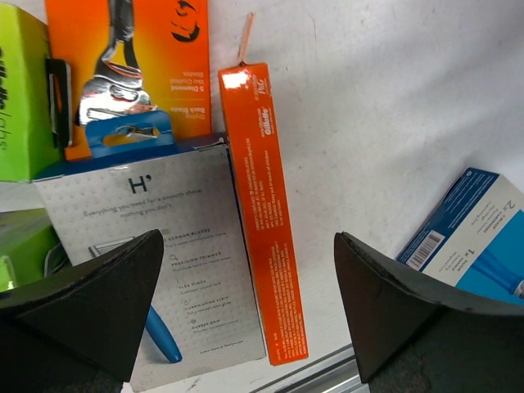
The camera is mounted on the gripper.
Should an alarm that triggers when the orange pack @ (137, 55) is left of the gripper in the camera view stay silent?
no

With columns numbered from the right edge, is the column shift that would bring the orange pack to the centre negative or positive?
negative

